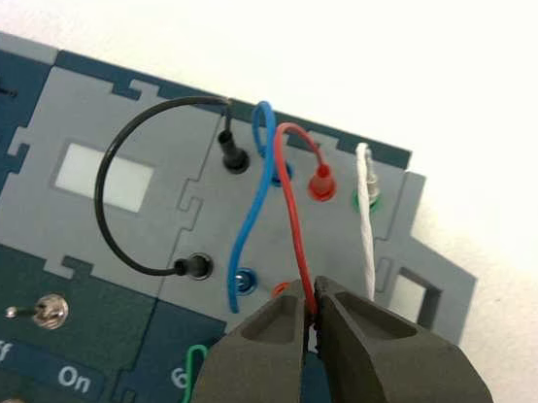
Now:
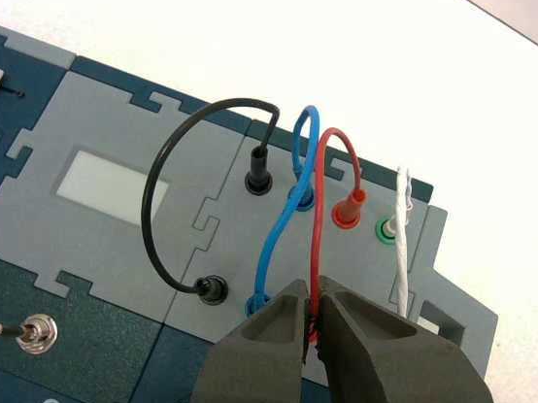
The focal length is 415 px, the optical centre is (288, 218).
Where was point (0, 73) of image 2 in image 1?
out of view
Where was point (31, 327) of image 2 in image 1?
[44, 307]
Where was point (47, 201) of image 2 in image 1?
[47, 193]
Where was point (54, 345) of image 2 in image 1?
[66, 320]
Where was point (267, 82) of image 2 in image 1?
[257, 49]
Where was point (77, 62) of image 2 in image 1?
[60, 57]
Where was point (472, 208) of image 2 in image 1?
[472, 164]
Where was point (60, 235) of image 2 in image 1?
[61, 223]
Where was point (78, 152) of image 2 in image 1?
[70, 145]
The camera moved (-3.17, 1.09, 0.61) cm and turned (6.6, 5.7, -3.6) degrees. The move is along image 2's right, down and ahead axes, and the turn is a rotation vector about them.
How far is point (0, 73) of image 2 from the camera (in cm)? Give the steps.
Same point in image 1: out of view, so can't triangulate
Estimated depth ~ 20.6 cm
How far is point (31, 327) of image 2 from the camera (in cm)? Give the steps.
Same point in image 1: (44, 307)
Lens distortion: small
Without the rotation = (44, 307) rotated by (-6.6, -5.7, 3.6) degrees = (-32, 348)
Shift in x = -32 - 31 = -63 px
Pixels from centre = -32 - 288 = -320 px
Depth = (focal length * move right - pixels from centre * move ahead) / shift = (415 * (-3.17) - (-320) * 0.61) / (-63) = (-1315.55 - (-195.2)) / (-63) = -1120.35 / (-63) = 17.8 cm
